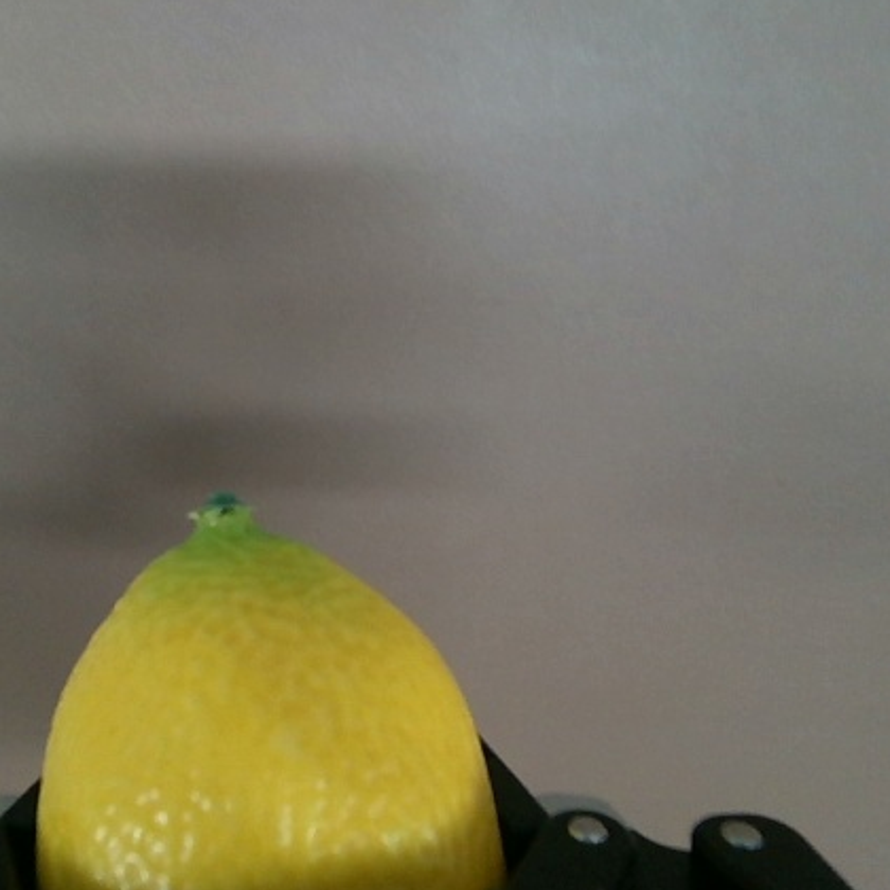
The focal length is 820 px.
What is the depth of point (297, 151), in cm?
30.2
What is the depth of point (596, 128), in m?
0.293
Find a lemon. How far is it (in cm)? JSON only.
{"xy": [263, 774], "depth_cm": 10.5}
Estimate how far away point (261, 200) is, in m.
0.308
